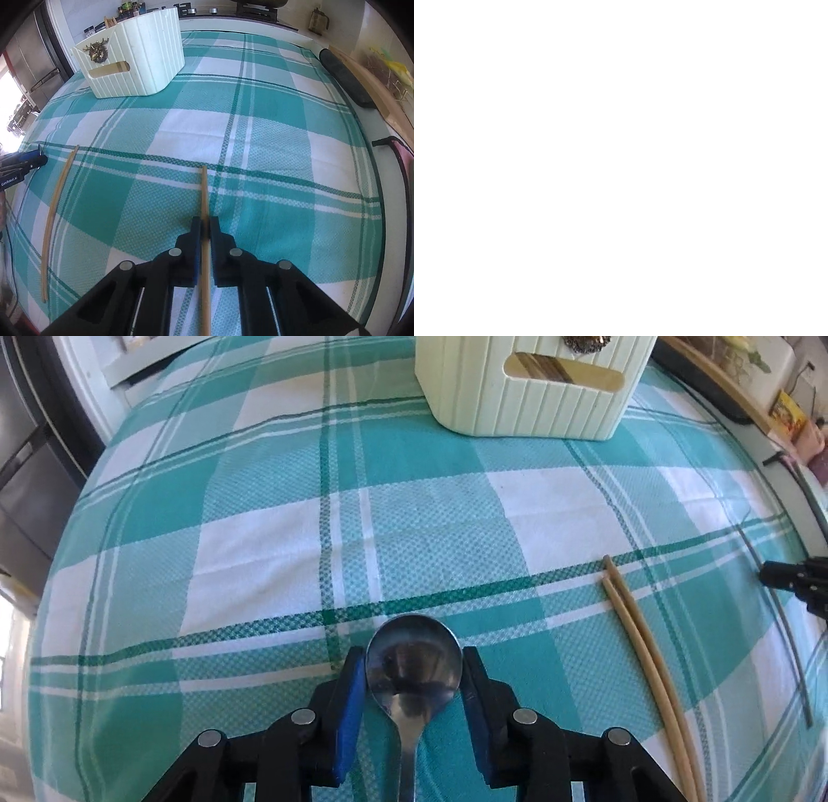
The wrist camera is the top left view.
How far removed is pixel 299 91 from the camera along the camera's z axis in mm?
194

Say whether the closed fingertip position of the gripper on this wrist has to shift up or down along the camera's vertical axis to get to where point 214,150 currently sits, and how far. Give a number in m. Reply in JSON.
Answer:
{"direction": "up", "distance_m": 0.065}

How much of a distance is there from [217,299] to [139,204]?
0.345 feet

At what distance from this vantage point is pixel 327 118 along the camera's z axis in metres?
0.17

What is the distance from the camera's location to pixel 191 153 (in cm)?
15.4

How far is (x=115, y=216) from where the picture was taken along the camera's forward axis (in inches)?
5.13

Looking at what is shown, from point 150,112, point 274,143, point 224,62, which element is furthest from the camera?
point 224,62

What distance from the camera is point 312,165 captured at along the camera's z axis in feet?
0.46

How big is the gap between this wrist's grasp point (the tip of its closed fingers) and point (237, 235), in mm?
28

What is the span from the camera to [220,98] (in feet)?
0.61

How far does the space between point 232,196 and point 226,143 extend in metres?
0.06

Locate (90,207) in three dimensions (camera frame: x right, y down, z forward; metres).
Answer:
(-0.119, 0.030, 0.134)

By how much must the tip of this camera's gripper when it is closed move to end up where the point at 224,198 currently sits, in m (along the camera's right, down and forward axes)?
(0.016, -0.020, 0.004)

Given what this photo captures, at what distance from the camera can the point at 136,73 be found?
0.16 metres

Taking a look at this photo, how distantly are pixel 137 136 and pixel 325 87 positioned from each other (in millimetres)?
343

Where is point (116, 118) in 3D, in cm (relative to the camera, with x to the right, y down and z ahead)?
(-12.3, -8.5, 18.7)

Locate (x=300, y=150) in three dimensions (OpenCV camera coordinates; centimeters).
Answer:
(10.4, -3.0, 14.8)

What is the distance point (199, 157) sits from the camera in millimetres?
152

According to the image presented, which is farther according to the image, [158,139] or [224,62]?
[224,62]

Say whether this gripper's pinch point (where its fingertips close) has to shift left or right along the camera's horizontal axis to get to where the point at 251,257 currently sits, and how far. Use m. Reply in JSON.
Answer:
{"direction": "right", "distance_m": 0.024}

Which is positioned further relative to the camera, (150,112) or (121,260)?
(150,112)

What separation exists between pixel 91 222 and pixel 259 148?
0.19m

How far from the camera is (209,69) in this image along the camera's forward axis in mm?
226

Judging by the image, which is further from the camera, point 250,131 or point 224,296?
point 250,131

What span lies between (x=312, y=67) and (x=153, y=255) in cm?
46.2

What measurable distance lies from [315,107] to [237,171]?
174 mm

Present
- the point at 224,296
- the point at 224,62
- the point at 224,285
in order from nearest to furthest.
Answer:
the point at 224,285
the point at 224,296
the point at 224,62
